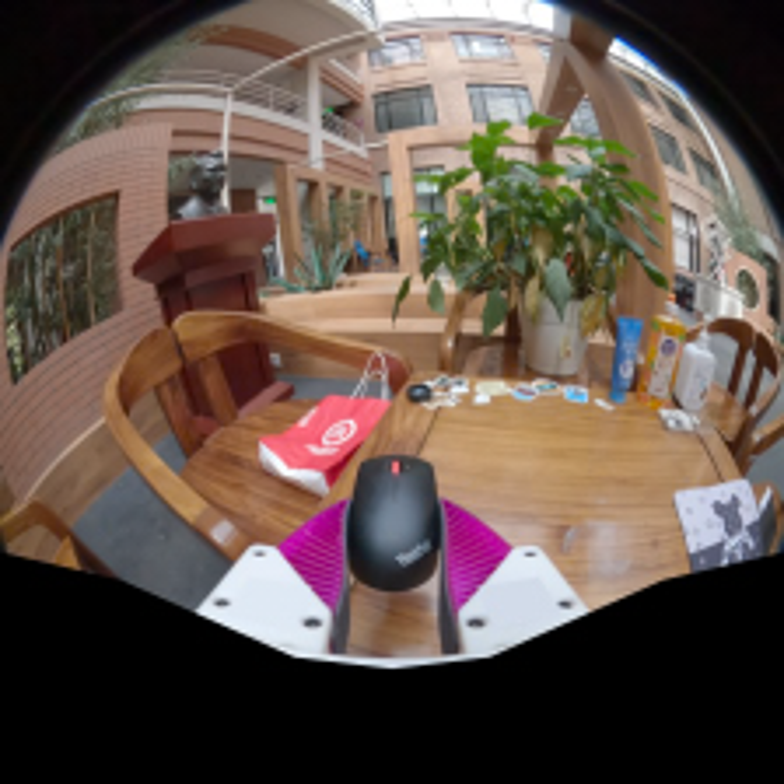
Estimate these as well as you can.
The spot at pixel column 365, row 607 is 0.000 m above the tabletop.
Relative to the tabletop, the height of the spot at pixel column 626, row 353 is 0.096 m.
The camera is 0.263 m above the tabletop.
